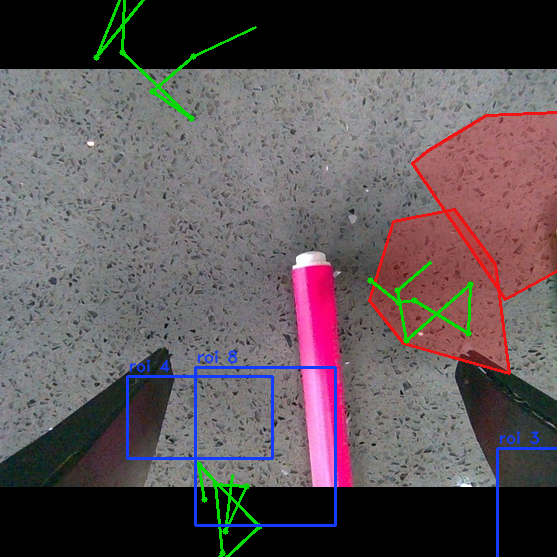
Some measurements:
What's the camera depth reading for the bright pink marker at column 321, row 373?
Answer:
Approx. 12.7 centimeters
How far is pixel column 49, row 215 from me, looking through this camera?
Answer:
Approx. 15.4 centimeters
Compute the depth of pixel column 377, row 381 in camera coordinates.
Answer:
Approx. 13.7 centimeters
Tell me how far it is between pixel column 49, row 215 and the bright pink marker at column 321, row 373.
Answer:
Approx. 13.7 centimeters
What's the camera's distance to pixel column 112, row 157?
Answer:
Approx. 15.3 centimeters
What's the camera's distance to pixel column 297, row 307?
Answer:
Approx. 13.4 centimeters
